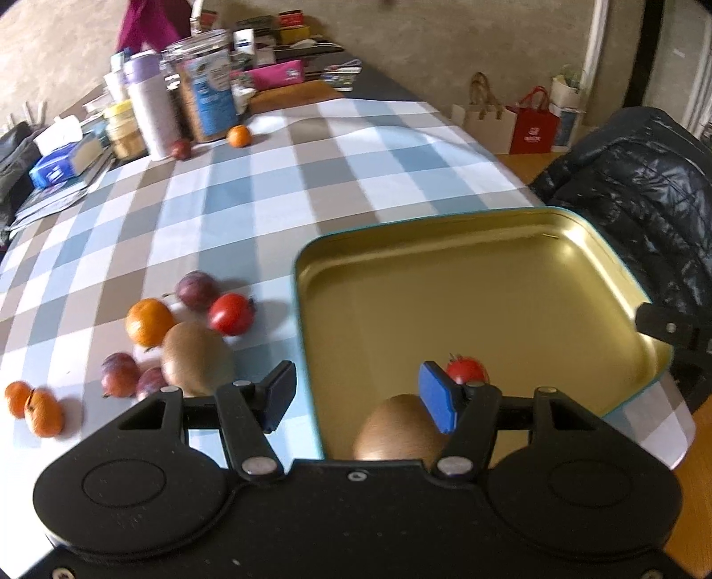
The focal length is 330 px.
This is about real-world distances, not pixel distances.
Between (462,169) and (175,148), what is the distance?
0.439m

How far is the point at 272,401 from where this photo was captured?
0.106m

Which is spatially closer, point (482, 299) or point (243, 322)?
point (243, 322)

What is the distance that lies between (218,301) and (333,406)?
119mm

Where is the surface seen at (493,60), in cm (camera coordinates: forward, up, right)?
(149.4, 135.2, 78.7)

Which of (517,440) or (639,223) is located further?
(639,223)

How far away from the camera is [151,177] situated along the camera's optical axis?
43.5cm

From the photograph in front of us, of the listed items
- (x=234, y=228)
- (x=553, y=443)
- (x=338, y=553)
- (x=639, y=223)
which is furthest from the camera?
(x=639, y=223)

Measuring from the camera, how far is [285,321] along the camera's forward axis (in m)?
0.266

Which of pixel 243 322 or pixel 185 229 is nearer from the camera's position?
pixel 243 322

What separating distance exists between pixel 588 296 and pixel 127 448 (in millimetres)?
358

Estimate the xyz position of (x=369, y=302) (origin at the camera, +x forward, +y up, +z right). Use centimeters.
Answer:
(27.3, -1.0, 0.8)

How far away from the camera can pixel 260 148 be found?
459 mm

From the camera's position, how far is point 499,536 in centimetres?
4.0

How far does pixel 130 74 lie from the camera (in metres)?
0.339

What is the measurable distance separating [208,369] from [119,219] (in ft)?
1.088

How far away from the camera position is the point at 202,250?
1.056ft

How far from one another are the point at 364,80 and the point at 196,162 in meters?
0.460

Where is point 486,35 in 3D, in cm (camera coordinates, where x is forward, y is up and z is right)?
(136.6, 143.7, 71.6)

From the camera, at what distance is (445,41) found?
137.7 centimetres

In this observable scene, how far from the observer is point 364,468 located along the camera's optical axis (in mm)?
60

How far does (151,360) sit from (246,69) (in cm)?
71.7

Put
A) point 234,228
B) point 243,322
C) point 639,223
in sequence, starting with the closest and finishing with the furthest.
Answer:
point 243,322, point 234,228, point 639,223
